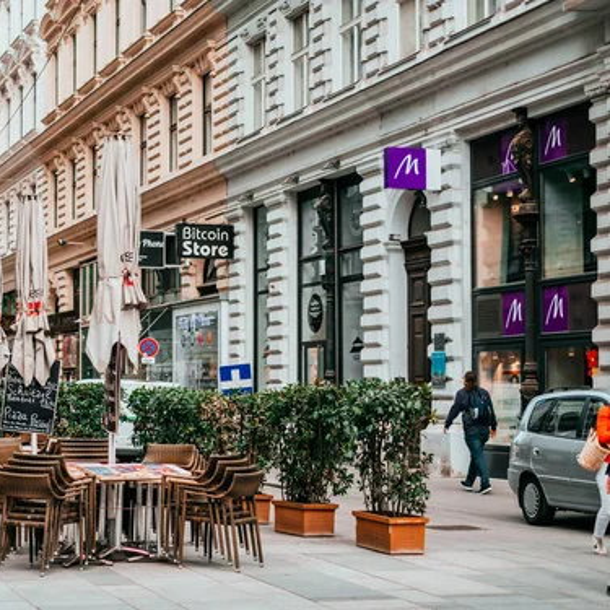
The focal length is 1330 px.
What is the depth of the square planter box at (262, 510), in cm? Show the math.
Opposite edges: (264, 492), (260, 525)
Real span ≈ 40.9 cm
Span in the image = sqrt((264 - 260)^2 + (525 - 492)^2) = 33 px
Depth = focal length * real span / span in the image = 1330 * 40.9 / 33 = 1648.4 cm
